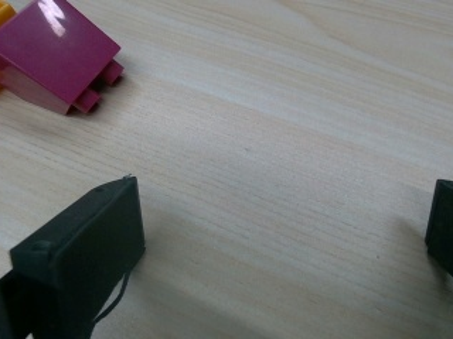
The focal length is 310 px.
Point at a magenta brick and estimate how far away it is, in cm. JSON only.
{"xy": [53, 60], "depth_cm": 10.6}
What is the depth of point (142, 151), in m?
0.12
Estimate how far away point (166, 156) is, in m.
0.11
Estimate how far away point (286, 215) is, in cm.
10.5
